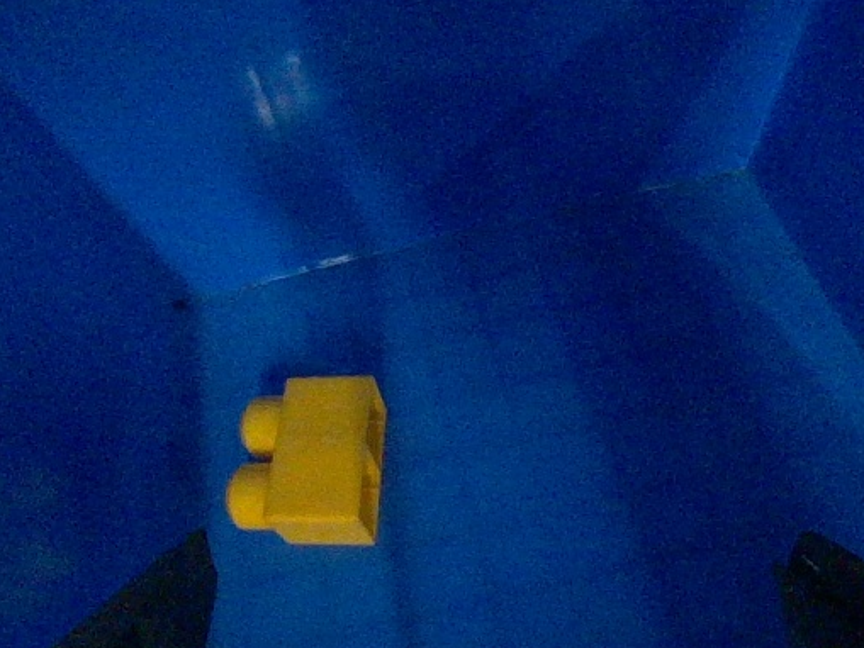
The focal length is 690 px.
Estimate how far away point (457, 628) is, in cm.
26.2
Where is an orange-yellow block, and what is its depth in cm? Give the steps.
Position in the image: (321, 433)
Endpoints: (300, 544), (313, 378)
Size in the image = √((313 - 300)² + (544 - 378)²) = 167 px
True size ≈ 6.8 cm
Depth = focal length × true size / size in the image = 690 × 6.8 / 167 = 28.1 cm
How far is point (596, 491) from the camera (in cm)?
28.0
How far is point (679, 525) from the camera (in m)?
0.27
